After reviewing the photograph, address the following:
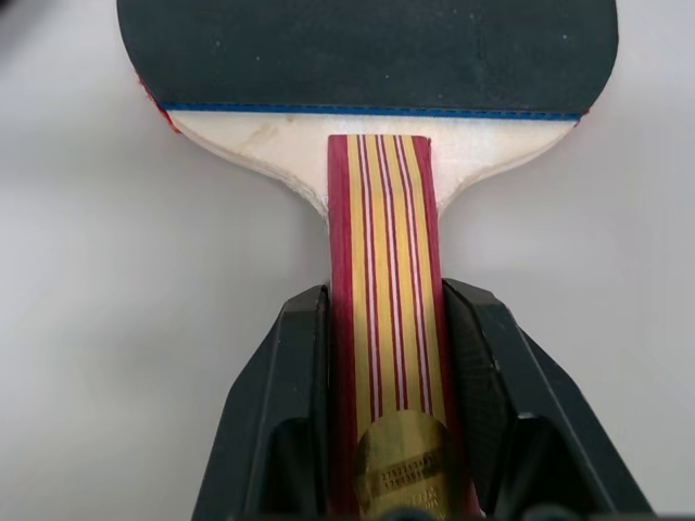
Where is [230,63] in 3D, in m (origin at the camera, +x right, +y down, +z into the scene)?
(-0.028, -0.052, 0.110)

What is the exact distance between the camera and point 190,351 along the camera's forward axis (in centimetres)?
10.7

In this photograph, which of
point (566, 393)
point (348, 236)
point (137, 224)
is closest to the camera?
point (566, 393)

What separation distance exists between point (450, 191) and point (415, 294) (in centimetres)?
3.4

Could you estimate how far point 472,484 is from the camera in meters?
0.074

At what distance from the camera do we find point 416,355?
0.080 meters

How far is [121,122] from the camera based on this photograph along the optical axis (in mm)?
126

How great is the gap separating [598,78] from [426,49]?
1.95 inches

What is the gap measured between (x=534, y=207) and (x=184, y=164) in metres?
0.105

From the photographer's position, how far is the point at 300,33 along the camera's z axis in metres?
0.114

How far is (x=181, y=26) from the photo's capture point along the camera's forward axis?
0.111 metres

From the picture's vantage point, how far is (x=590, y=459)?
55mm

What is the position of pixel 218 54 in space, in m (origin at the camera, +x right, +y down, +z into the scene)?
(-0.032, -0.054, 0.110)

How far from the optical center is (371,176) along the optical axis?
0.097 meters

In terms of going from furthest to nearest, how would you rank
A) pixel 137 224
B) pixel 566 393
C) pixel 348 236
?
pixel 137 224, pixel 348 236, pixel 566 393

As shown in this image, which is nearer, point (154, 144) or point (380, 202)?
point (380, 202)

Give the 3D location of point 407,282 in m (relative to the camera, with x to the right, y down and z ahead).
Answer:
(0.014, 0.004, 0.086)

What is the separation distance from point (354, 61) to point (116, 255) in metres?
0.083

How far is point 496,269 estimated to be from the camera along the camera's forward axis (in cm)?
12.0

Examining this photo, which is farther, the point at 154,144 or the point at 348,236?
the point at 154,144

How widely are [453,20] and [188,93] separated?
7.5 cm

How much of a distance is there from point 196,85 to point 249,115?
0.051ft

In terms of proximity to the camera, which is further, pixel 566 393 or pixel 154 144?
pixel 154 144
